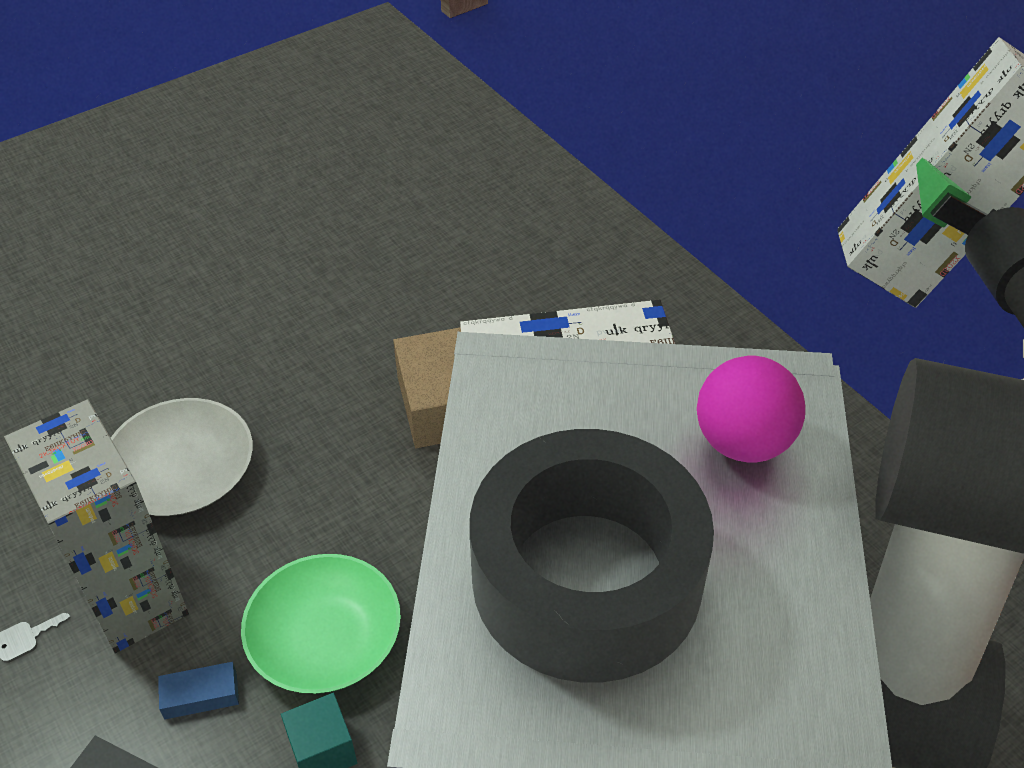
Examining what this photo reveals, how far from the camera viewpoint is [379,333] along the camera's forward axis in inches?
45.03

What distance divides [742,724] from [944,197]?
50.3cm

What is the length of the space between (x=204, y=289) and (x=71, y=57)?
2.068 metres

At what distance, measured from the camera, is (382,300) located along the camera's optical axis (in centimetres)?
117.4

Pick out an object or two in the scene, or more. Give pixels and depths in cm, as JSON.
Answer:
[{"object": "box", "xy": [964, 154], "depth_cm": 93.5}, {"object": "ball", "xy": [751, 409], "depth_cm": 60.3}]

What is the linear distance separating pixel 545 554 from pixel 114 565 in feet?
1.284

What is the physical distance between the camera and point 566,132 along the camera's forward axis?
2740mm

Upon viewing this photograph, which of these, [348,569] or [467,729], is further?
[348,569]

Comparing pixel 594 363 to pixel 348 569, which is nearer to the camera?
pixel 594 363

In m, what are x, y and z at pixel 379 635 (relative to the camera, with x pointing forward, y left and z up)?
(0.914, 0.102, -0.194)

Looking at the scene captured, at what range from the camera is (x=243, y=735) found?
0.871 meters

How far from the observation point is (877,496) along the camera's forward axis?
2.170 ft

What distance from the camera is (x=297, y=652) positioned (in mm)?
911

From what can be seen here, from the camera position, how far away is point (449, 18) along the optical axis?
120.72 inches

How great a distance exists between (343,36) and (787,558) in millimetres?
1090

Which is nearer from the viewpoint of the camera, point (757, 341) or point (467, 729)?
point (467, 729)

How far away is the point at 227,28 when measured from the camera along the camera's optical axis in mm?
3041

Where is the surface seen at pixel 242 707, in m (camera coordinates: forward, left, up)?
(0.885, 0.201, -0.241)
